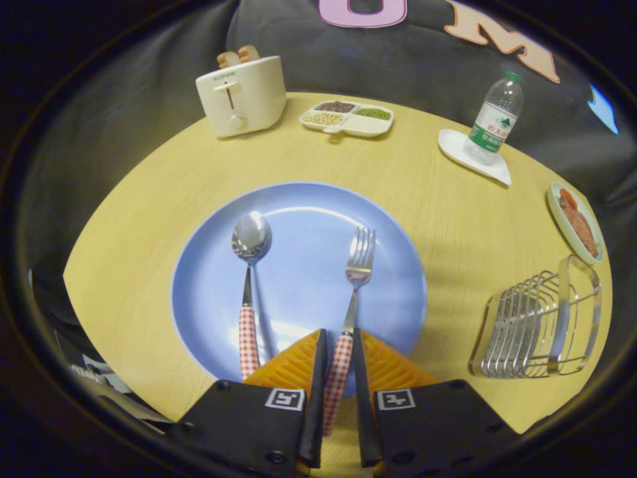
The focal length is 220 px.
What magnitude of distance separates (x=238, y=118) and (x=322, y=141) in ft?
0.51

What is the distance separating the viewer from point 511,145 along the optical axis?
0.36 meters

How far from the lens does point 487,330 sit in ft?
0.43

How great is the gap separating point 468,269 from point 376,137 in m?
0.27

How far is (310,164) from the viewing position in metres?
0.27

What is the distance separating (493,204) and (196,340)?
374 millimetres

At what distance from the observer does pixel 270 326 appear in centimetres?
15.9

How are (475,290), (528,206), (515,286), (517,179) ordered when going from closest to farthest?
(515,286) < (475,290) < (528,206) < (517,179)

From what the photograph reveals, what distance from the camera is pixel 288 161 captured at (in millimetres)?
282

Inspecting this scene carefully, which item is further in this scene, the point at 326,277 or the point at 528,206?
the point at 528,206

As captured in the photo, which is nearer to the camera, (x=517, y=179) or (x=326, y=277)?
(x=326, y=277)

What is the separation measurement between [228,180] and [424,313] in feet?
0.94

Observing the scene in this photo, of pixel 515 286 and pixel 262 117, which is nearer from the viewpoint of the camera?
pixel 515 286

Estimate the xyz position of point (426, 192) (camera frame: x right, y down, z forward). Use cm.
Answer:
(13.0, -6.7, 23.6)

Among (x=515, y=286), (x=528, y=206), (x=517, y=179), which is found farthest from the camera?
(x=517, y=179)

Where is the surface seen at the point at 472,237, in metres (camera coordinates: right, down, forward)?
(0.167, -0.004, 0.196)

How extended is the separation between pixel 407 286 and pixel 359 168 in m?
0.18

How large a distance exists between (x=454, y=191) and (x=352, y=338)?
237 mm

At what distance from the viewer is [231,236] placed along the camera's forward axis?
20.0cm

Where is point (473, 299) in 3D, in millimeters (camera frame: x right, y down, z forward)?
(144, 64, 159)

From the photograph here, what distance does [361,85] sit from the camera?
0.47 metres

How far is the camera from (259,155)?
29.8cm

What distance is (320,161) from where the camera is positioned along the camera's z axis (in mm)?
277
